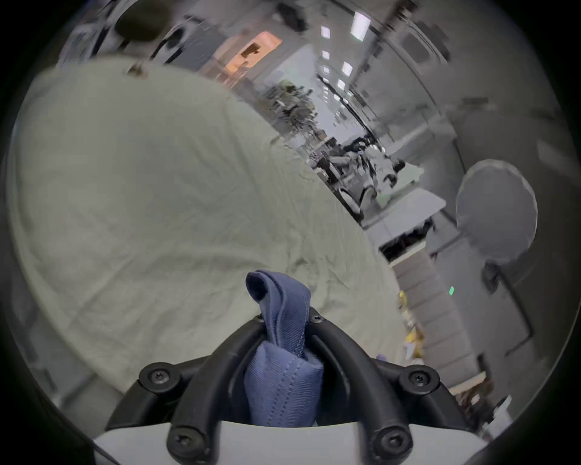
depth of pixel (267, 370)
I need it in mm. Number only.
60
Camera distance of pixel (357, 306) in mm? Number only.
456
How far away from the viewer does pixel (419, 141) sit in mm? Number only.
4341
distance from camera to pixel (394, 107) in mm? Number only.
5207
